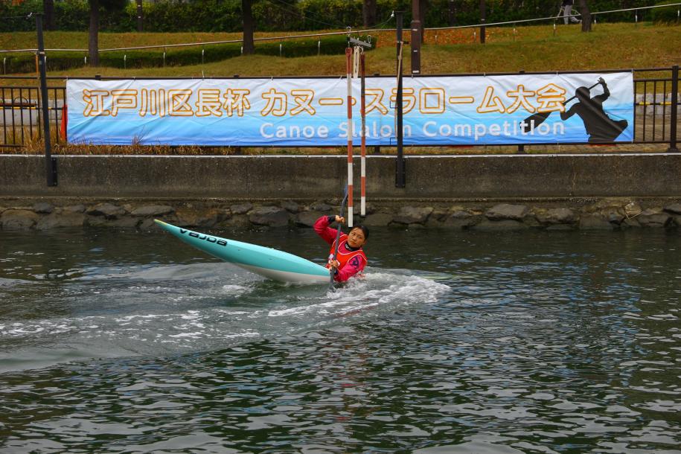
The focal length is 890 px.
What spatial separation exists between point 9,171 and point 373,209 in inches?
292

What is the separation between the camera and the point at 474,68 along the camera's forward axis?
1259 inches

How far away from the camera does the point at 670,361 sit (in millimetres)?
8562

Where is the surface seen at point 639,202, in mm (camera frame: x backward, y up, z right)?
(-16953, 475, 5704)

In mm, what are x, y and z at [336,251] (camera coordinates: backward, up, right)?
(-12359, -336, -52)

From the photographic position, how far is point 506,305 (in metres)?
10.9

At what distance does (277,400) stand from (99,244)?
8958 millimetres

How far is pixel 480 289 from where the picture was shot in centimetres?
1178

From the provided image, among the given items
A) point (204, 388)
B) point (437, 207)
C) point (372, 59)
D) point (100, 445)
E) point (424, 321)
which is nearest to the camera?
point (100, 445)

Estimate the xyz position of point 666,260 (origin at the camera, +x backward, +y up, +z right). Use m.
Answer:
(-13.62, -0.52, 4.99)

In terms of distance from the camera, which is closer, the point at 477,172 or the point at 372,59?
the point at 477,172

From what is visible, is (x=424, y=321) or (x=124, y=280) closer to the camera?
(x=424, y=321)

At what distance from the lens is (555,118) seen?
17.5 m

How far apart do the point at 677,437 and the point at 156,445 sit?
3.89m

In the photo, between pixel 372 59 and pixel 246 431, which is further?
pixel 372 59

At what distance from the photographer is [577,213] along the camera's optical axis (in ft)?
56.0

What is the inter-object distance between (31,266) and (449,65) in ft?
71.4

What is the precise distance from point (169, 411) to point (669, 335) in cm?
538

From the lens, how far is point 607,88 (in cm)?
1731

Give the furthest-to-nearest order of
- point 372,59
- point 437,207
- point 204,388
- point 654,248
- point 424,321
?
point 372,59
point 437,207
point 654,248
point 424,321
point 204,388

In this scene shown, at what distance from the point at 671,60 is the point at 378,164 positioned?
18767 millimetres

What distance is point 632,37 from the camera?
112 feet

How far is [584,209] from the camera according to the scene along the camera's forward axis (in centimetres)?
1709
